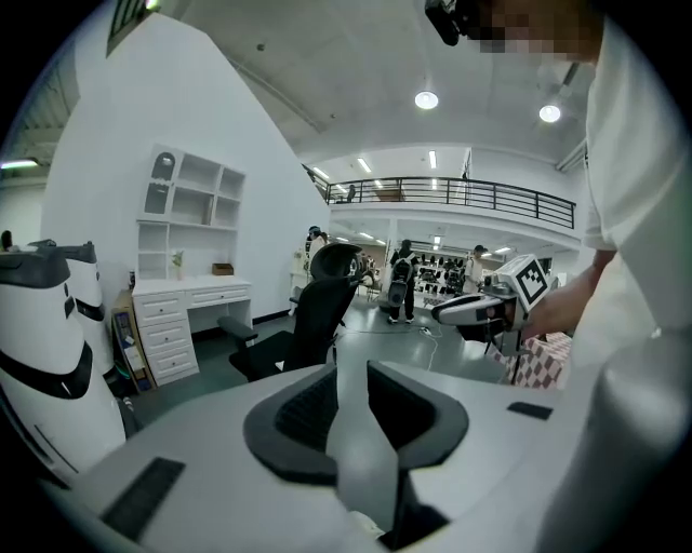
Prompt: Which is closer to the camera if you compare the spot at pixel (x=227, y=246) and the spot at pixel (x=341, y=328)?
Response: spot at pixel (x=227, y=246)

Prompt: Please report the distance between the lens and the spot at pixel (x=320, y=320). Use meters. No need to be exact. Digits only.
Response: 0.7

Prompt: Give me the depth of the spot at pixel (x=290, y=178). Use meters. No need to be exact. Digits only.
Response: 2.2

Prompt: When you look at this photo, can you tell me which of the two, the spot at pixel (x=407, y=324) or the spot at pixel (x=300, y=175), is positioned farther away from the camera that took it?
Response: spot at pixel (x=407, y=324)

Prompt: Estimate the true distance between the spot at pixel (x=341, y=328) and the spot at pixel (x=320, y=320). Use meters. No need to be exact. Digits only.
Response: 2.0

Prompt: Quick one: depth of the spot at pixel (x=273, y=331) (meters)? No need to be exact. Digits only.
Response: 2.1

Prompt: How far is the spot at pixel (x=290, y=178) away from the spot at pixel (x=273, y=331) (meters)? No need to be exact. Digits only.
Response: 2.3

